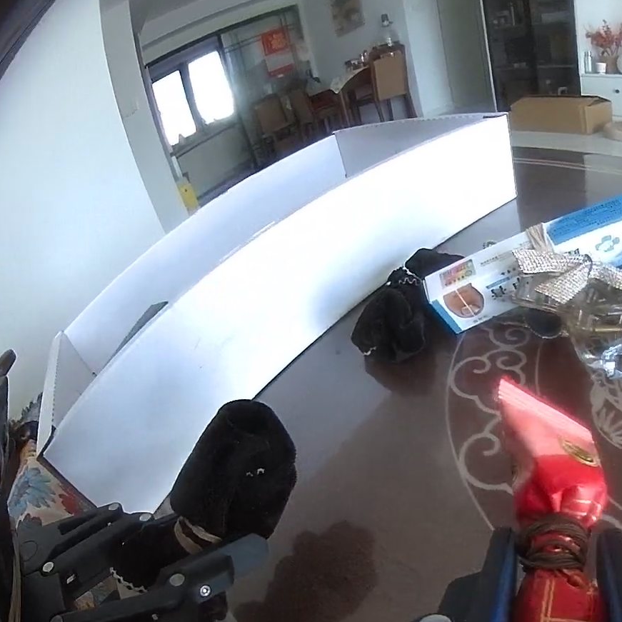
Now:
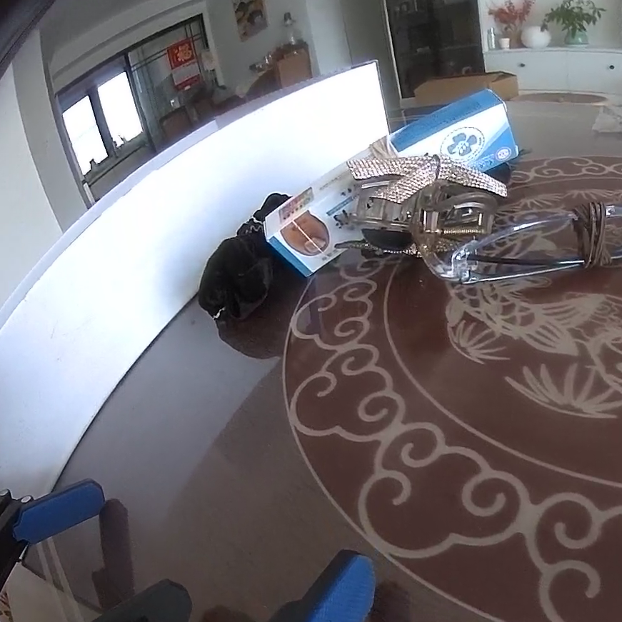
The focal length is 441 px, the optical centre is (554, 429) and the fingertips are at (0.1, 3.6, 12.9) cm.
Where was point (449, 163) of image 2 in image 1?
[599, 264]
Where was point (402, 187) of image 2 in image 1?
[561, 285]
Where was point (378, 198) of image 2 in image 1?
[542, 293]
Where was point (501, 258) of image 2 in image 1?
out of view
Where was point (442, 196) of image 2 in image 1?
[597, 300]
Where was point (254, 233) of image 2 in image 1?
[409, 286]
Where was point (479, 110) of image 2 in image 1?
out of view
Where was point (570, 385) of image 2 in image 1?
out of view
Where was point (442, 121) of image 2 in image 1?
[593, 222]
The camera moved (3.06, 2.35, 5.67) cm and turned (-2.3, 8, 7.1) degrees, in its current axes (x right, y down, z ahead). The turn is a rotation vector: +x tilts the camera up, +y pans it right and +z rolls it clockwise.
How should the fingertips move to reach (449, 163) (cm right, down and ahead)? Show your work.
Match in image 1: (599, 264)
Lens distortion: too large to triangulate
Depth by eye ~ 17.9 cm
Right of the camera ~ -5.0 cm
Down from the camera ~ -12.8 cm
Offset = (right, down, depth) - fingertips = (-5.0, -12.8, 17.9) - (0.1, 3.6, 12.9) = (-5.1, -16.4, 5.0) cm
Is that point where the fingertips would close? no
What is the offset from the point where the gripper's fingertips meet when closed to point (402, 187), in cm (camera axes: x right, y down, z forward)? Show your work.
Match in image 1: (561, 285)
Lens distortion: too large to triangulate
Depth by eye ~ 16.5 cm
Right of the camera ~ -6.7 cm
Down from the camera ~ -10.7 cm
Offset = (right, down, depth) - fingertips = (-6.7, -10.7, 16.5) - (0.1, 3.6, 12.9) = (-6.8, -14.3, 3.6) cm
Is that point where the fingertips would close? no
